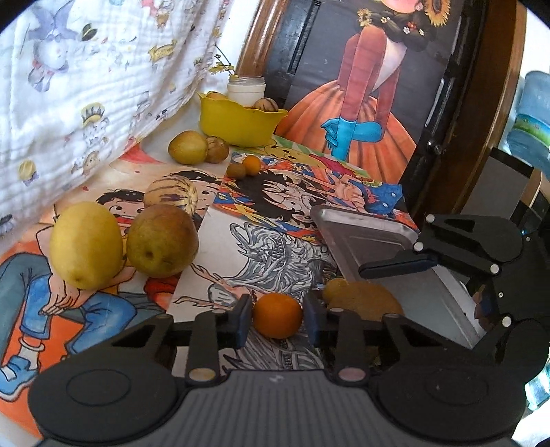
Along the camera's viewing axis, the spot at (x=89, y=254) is 118 mm out.
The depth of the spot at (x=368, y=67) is 733 mm.
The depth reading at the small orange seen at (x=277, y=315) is 142 mm.
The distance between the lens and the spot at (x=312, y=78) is 758 mm.
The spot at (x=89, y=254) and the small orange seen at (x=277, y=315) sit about 116 mm from each other.
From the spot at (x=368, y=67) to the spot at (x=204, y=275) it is 936 mm.
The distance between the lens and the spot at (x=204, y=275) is 182 mm.
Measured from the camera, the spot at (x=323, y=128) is 869 mm away.
